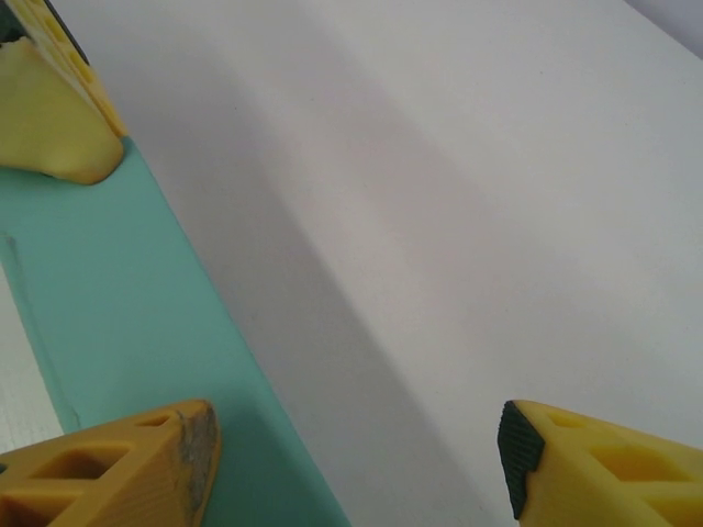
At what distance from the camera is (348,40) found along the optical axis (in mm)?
346

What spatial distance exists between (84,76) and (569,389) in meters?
0.252

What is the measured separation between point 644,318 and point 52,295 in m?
0.296

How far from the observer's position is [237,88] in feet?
0.988

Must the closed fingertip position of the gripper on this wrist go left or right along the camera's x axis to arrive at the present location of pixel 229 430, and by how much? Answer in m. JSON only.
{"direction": "left", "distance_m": 0.032}

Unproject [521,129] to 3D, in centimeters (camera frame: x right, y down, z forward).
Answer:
(12.7, -10.2, 32.4)

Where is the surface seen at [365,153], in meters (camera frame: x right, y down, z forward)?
(0.008, -0.074, 0.289)

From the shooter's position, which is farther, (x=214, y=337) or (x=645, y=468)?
(x=214, y=337)

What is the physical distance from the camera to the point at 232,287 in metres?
0.228

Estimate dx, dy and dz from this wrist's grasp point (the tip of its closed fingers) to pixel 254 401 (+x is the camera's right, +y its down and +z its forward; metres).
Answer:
(-0.027, 0.001, 0.018)

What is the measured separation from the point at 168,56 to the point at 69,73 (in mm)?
217

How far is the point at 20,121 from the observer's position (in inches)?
4.59

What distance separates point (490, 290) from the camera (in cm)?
25.0

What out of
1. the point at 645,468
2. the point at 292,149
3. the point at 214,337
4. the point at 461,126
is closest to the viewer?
the point at 645,468

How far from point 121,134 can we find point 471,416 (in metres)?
0.195

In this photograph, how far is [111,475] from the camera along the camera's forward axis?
6.3 centimetres

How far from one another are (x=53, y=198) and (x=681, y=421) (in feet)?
1.007

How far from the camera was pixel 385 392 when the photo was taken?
0.213 metres

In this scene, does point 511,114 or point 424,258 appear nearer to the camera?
point 424,258

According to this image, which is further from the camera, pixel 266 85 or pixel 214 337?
pixel 266 85

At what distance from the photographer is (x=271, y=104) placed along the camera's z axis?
0.298 metres

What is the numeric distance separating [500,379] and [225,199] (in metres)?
0.185

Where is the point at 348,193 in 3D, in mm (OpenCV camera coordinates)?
(-3, -43, 270)

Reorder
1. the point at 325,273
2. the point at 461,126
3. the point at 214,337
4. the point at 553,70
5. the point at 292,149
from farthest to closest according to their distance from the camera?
the point at 553,70 > the point at 461,126 > the point at 292,149 > the point at 325,273 > the point at 214,337

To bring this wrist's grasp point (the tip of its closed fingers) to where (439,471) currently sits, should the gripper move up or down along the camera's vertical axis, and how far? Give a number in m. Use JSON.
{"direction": "down", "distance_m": 0.061}

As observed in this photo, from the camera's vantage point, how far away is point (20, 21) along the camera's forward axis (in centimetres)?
11.0

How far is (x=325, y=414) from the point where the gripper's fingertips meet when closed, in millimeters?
116
